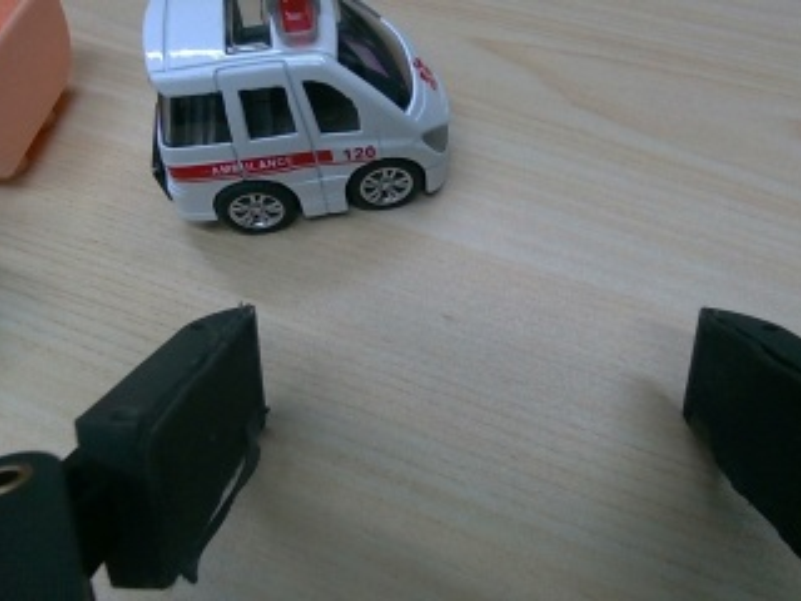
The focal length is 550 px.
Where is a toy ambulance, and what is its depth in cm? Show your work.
Pixel: (304, 106)
Edge pixels: (156, 116), (449, 116)
Size in pixels = 449 − 156 = 293 px
Real size ≈ 5.8 cm
Depth = focal length × real size / size in pixels = 550 × 5.8 / 293 = 10.9 cm
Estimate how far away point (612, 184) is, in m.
0.13
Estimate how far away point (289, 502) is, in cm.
9.5
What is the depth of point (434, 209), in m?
0.13
